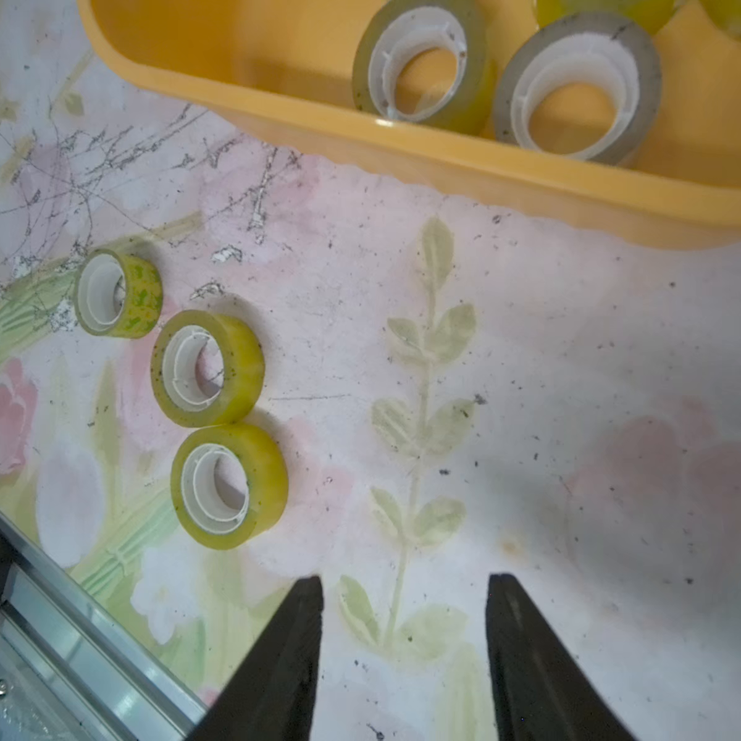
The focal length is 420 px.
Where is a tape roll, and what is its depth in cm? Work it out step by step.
Position in the image: (412, 26)
Edges: (357, 52), (493, 69)
Size in pixels = sqrt((493 - 357)^2 + (69 - 52)^2) = 137 px
Real size: about 5.0 cm
Distance = focal length * real size / size in pixels = 420 * 5.0 / 137 = 15.3 cm
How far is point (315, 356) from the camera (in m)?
0.18
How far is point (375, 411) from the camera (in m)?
0.17
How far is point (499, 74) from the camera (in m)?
0.15
